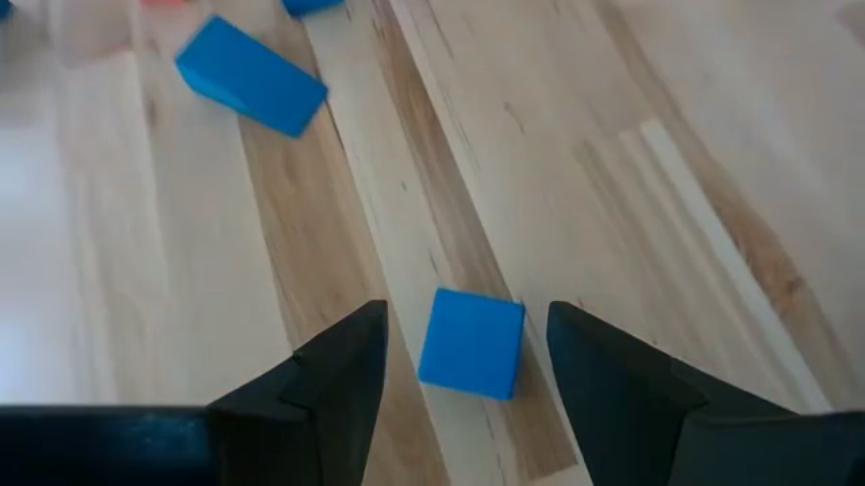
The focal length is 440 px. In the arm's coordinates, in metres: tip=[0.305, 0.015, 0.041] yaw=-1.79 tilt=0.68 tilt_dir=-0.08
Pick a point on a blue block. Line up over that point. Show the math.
Blue block: at (469, 358)
Going straight down, the gripper lands at: (479, 342)
Offset right in the image ≈ -0.003 m
Offset up in the image ≈ -0.005 m
Image right, in the arm's axes = (cos(yaw), sin(yaw)) = (cos(-1.79), sin(-1.79)) = (-0.217, -0.976)
Image up, in the arm's axes = (-sin(yaw), cos(yaw)) = (0.976, -0.217)
Move = offset right × image right + offset up × image up = -0.003 × (-0.217, -0.976) + (-0.005) × (0.976, -0.217) = (-0.004, 0.004) m
New position = tip + move = (0.305, 0.015) + (-0.004, 0.004) = (0.301, 0.019) m
Length of the move = √((-0.004)² + 0.004²) = 0.006 m
Already lined up (within 0.02 m)? 0.006 < 0.02, so yes
